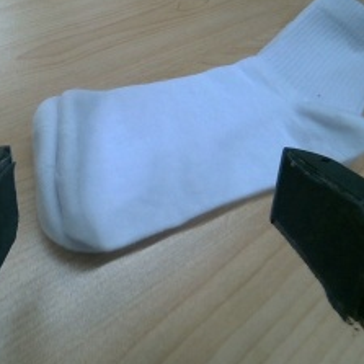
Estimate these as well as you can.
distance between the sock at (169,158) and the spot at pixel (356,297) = 110 mm
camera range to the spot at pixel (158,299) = 148 mm
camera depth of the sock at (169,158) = 177 mm
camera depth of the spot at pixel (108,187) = 159 mm
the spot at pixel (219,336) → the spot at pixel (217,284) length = 21 mm
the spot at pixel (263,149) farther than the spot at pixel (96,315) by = 59 mm
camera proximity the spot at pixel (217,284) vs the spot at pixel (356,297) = the spot at pixel (356,297)
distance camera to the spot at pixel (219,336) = 149 mm
